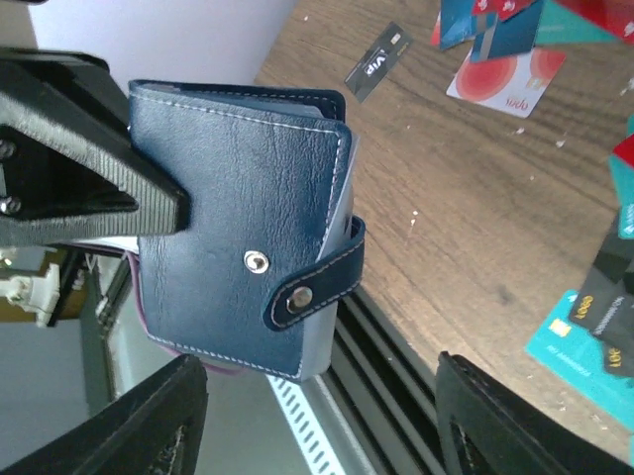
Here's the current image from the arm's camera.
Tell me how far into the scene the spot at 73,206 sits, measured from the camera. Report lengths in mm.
around 147 mm
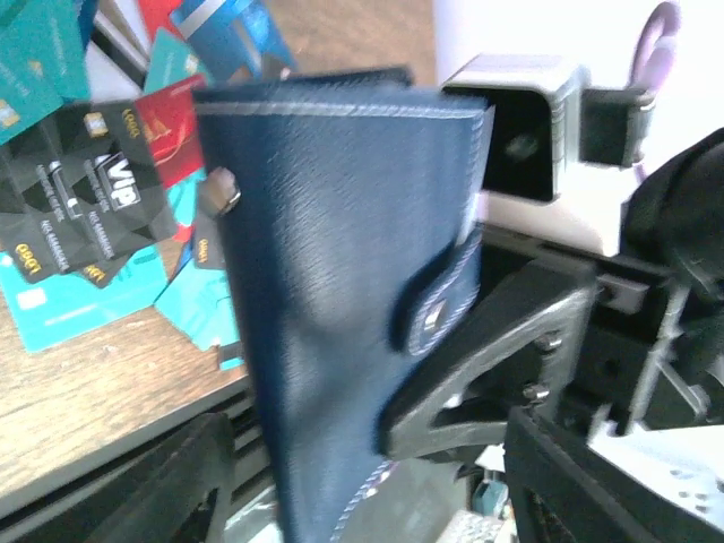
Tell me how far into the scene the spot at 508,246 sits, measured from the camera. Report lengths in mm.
around 164 mm
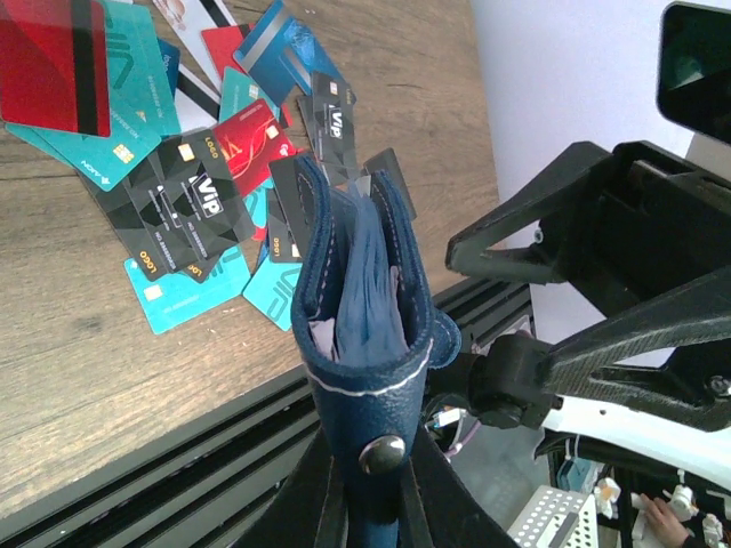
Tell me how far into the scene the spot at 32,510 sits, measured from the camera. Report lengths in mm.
around 250 mm
